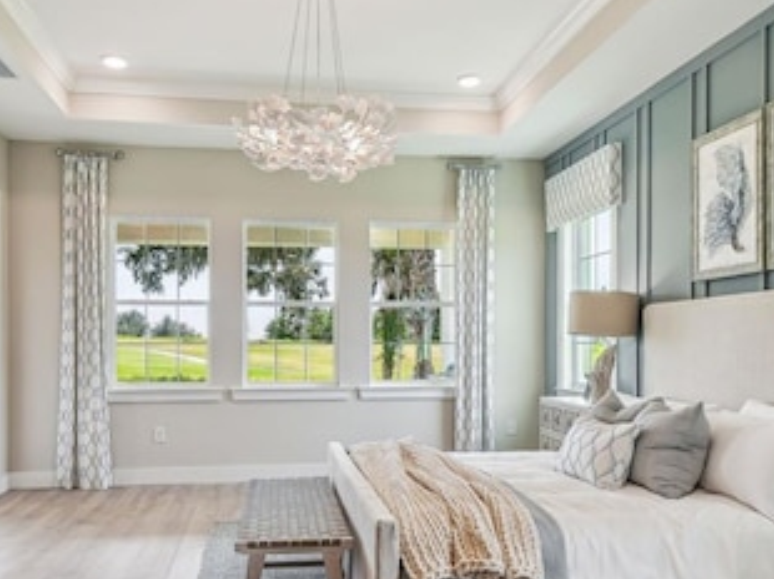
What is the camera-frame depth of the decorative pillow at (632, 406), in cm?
343.6
